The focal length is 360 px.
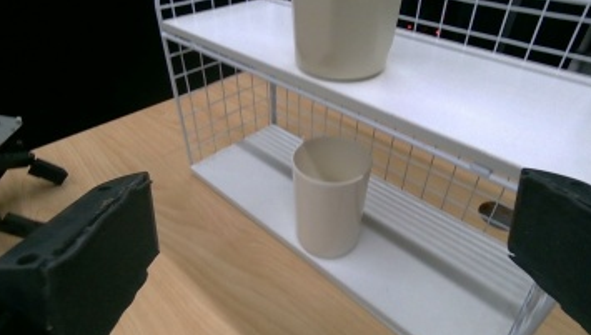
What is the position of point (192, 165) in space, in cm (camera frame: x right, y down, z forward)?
(-13.8, -0.3, 48.5)

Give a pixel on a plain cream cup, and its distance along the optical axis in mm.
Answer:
(332, 195), 304 mm

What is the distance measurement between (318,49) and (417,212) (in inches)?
9.75

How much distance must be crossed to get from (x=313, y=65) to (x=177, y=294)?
25.1 cm

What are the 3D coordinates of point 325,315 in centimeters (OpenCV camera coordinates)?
(2.7, 13.5, 33.3)

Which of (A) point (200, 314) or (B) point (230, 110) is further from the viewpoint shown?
(B) point (230, 110)

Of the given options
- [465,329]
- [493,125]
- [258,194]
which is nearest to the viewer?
[493,125]

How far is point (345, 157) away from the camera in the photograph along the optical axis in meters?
0.355

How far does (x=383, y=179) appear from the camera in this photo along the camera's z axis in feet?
1.587

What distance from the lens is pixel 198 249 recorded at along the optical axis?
0.394 meters

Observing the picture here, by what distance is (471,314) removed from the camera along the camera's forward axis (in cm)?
31.6

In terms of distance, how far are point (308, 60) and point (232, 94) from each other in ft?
1.472

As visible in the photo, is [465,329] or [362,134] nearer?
[465,329]

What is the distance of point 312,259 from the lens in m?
0.363

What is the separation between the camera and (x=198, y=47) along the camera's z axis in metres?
0.347

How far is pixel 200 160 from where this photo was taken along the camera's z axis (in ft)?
1.693

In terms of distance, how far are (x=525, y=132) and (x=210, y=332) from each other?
0.949ft

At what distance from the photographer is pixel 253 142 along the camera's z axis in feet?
1.731
